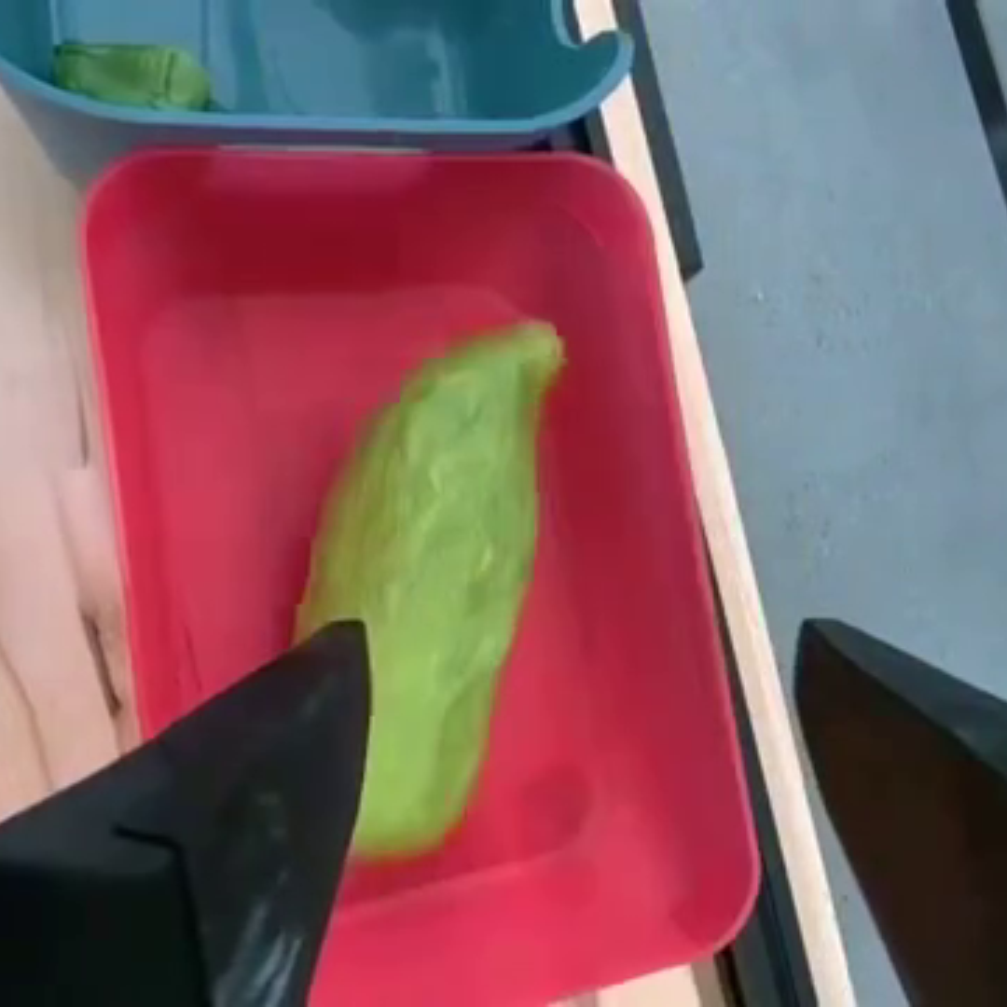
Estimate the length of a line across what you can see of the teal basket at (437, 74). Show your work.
True span ≈ 12.1 cm
Edge pixels: (6, 88), (613, 88)
Span in pixels = 613 − 6 = 607 px
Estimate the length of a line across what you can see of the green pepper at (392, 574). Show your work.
True span ≈ 5.1 cm
Edge pixels: (315, 555), (521, 606)
Span in pixels = √((521 − 315)² + (606 − 555)²) = 212 px
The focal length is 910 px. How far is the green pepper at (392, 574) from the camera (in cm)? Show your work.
Distance = focal length × true span ÷ span in pixels = 910 × 5.1 ÷ 212 = 21.9 cm
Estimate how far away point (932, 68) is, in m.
1.486
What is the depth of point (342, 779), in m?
0.093
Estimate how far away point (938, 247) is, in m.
1.428
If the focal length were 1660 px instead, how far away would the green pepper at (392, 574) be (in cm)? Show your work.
Distance = focal length × true span ÷ span in pixels = 1660 × 5.1 ÷ 212 = 39.9 cm
